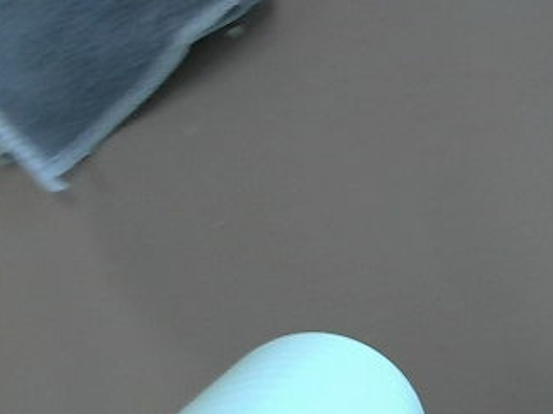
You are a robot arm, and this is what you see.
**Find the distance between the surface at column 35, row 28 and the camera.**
Roughly 27.5 centimeters.

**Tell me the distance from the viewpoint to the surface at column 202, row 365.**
Roughly 28.1 centimeters.

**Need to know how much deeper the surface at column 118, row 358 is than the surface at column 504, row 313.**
Roughly 4.0 centimeters.

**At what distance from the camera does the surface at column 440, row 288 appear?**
Roughly 25.5 centimeters.

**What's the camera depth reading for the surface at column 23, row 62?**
Roughly 27.7 centimeters.

